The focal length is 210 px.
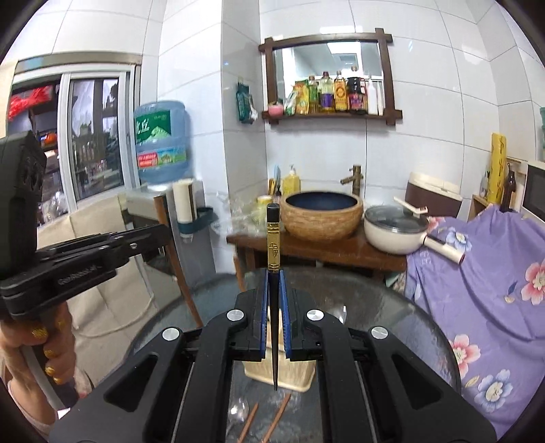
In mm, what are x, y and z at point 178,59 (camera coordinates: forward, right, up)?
(812, -511, 875)

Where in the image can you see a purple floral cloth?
(483, 273)

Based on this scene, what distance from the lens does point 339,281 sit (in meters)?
0.62

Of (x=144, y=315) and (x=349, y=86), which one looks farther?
(x=144, y=315)

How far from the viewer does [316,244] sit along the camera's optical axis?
0.85 m

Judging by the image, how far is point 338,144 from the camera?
3.473 feet

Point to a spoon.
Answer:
(238, 409)

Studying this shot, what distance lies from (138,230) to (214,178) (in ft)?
2.88

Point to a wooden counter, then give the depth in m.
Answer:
[306,247], 0.834 m

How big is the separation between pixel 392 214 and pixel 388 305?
420 mm

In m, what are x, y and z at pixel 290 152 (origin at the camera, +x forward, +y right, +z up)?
(1.190, 0.108, 0.394)

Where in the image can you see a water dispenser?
(160, 191)

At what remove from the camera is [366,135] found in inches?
38.37

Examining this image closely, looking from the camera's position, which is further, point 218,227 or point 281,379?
point 218,227

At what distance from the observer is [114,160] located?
0.88m

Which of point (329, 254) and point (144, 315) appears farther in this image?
point (144, 315)

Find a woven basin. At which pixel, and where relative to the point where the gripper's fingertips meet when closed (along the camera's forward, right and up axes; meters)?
[322,215], offset (0.655, 0.188, 0.054)

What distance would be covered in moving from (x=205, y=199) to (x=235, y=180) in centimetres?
19.0

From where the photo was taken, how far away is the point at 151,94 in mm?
925

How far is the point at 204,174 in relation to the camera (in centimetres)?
99.2

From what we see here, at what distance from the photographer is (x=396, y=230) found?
656mm

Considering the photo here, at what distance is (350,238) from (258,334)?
87.0 cm

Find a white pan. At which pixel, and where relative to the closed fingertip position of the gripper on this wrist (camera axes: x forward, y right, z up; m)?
(395,230), offset (0.531, 0.439, -0.002)
